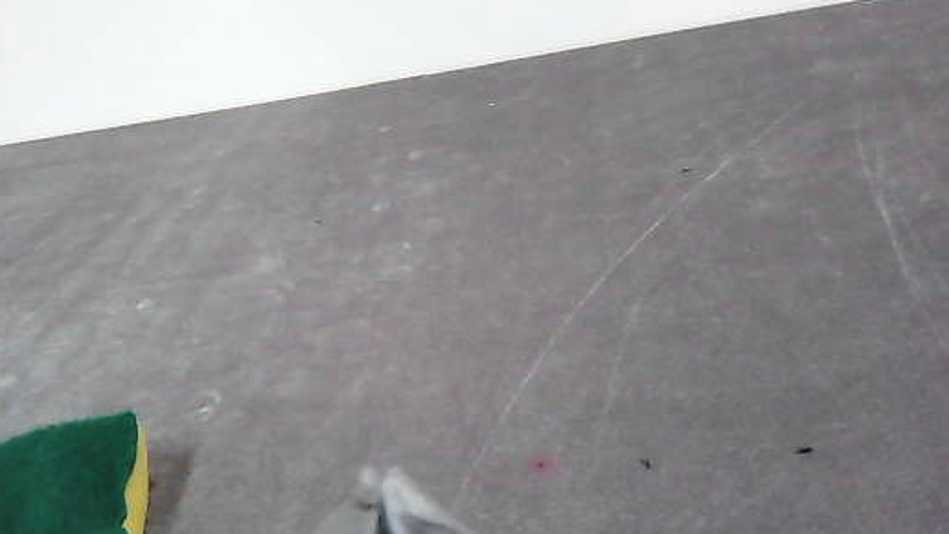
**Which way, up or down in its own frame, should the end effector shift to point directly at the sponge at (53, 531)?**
You'd move down.

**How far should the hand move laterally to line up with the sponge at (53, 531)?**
My estimate is 11.1 centimeters to the left.

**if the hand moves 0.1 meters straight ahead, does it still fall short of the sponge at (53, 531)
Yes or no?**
Yes

